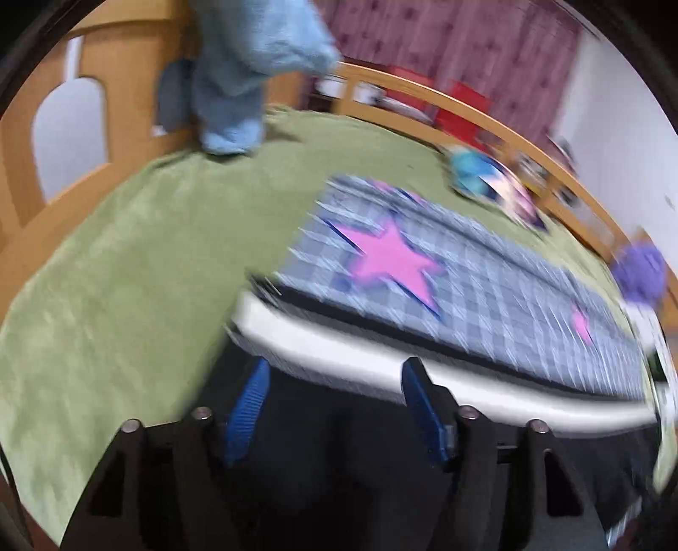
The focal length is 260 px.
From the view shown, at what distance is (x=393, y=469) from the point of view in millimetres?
157

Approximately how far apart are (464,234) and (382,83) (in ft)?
2.377

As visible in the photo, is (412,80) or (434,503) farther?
(412,80)

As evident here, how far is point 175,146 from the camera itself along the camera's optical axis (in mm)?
392

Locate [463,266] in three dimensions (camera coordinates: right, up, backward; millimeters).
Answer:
(197, 44, -366)

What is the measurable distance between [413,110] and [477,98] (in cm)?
66.3

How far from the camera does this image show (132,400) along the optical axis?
0.141m

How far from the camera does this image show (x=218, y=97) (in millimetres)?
374

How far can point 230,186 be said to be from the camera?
36.8 cm

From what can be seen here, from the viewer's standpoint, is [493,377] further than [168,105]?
No

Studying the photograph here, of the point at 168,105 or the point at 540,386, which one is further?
the point at 168,105

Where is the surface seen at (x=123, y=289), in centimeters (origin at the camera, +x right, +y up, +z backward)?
(-21.4, 0.6, -20.0)

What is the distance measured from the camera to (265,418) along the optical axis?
0.164m

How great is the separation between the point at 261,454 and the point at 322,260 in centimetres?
21.1

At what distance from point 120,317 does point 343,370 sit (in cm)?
20.8

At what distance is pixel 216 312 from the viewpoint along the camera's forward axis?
0.718 ft

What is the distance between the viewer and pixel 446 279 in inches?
13.11
